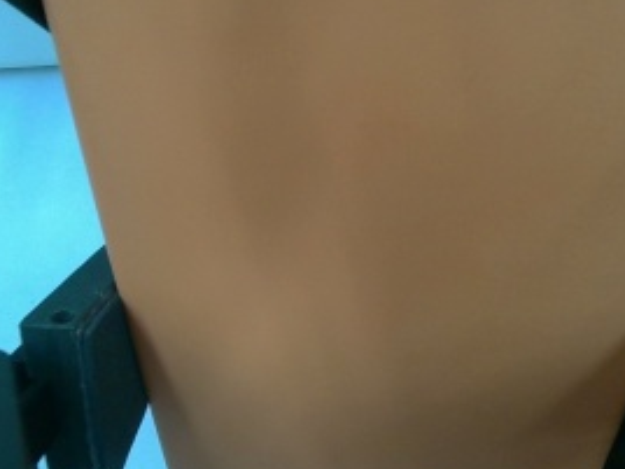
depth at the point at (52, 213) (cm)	22
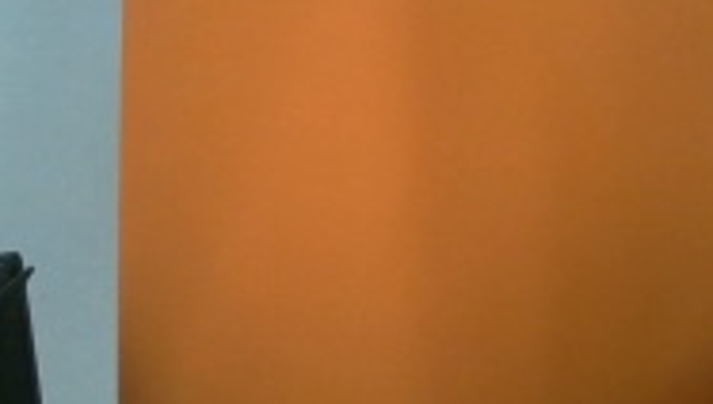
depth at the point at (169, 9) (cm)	8
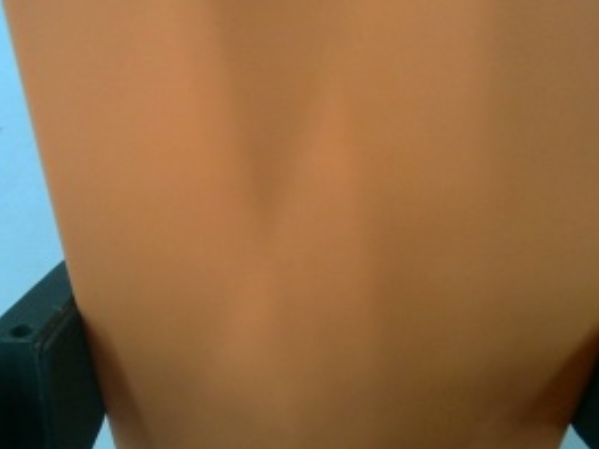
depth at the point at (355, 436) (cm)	7
